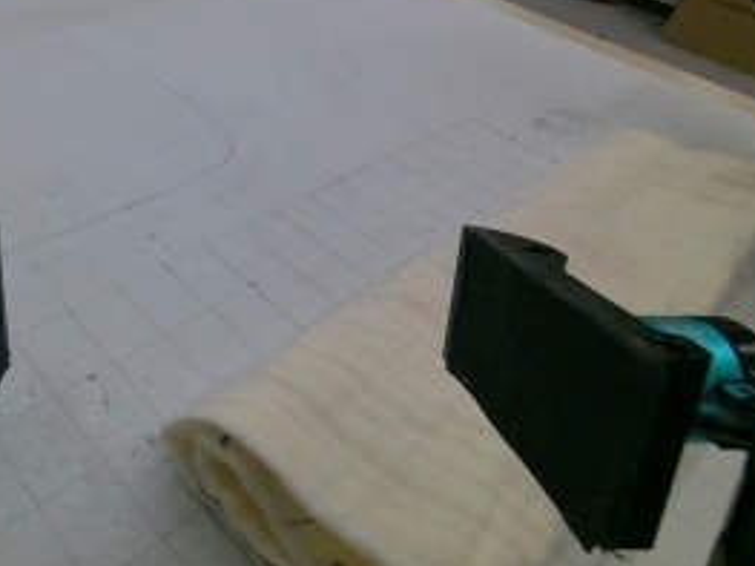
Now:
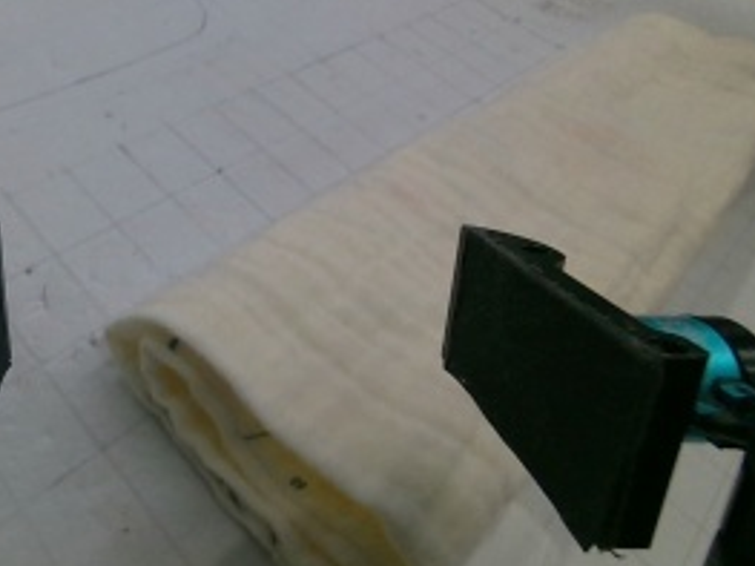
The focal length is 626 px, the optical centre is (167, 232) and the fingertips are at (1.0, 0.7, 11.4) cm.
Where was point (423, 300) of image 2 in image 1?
[439, 398]
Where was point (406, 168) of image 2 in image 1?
[417, 280]
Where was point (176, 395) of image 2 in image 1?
[227, 487]
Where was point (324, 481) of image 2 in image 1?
[361, 560]
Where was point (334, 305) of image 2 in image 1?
[361, 405]
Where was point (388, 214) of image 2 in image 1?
[404, 322]
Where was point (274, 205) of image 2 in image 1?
[303, 315]
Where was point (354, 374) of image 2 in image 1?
[382, 466]
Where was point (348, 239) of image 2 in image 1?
[371, 347]
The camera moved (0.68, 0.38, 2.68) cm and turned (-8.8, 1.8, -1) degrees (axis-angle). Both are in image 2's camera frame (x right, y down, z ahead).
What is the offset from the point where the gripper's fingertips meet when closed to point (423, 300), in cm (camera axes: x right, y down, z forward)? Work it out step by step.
Match in image 1: (439, 398)
Lens distortion: small
Without the rotation = (439, 398) rotated by (8.8, -1.8, 1) degrees = (407, 301)
Shift in x = 407 - 423 = -16 px
Pixels from centre = 407 - 167 = 240 px
Depth = (focal length * move right - pixels from centre * move ahead) / shift = (626 * 0.68 - 240 * 2.68) / (-16) = (425.68 - 643.2) / (-16) = -217.52 / (-16) = 13.6 cm
Right of the camera = (x - centre x) * depth / focal length = (423 - 167) * 13.6 / 626 = 5.6 cm
Down from the camera = (y - centre y) * depth / focal length = (300 - 232) * 13.6 / 626 = 1.5 cm
Offset = (right, down, depth) - fingertips = (5.6, 1.5, 13.6) - (1.0, 0.7, 11.4) = (4.6, 0.8, 2.2) cm
Between the fingers? no
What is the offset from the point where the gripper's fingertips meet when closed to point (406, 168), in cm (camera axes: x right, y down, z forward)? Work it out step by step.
Match in image 1: (417, 280)
Lens distortion: small
Without the rotation = (417, 280) rotated by (8.8, -1.8, 1) degrees = (394, 188)
Shift in y = 188 - 168 = 20 px
Pixels from centre = 188 - 232 = -44 px
Depth = (focal length * move down - pixels from centre * move ahead) / shift = (626 * 0.38 - (-44) * 2.68) / 20 = (237.88 - (-117.92)) / 20 = 355.8 / 20 = 17.8 cm
Right of the camera = (x - centre x) * depth / focal length = (406 - 167) * 17.8 / 626 = 6.8 cm
Down from the camera = (y - centre y) * depth / focal length = (168 - 232) * 17.8 / 626 = -1.8 cm
Offset = (right, down, depth) - fingertips = (6.8, -1.8, 17.8) - (1.0, 0.7, 11.4) = (5.8, -2.5, 6.4) cm
Between the fingers? no
